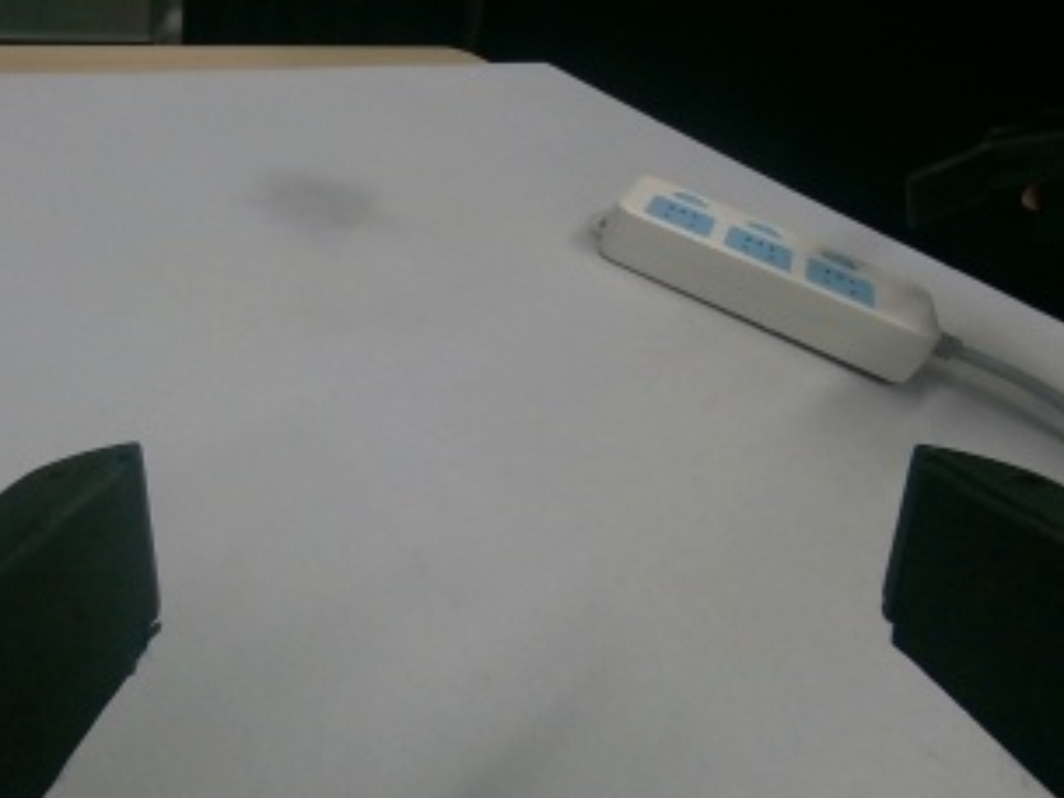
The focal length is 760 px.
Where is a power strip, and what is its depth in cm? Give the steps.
Location: (691, 243)
Endpoints: (612, 210), (931, 346)
Size in pixels = √((931 - 612)² + (346 - 210)²) = 347 px
Physical size ≈ 16.3 cm
Distance = focal length · physical size / size in pixels = 760 · 16.3 / 347 = 35.7 cm
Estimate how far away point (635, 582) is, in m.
0.226
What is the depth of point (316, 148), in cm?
40.7
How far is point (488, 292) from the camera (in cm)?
33.8
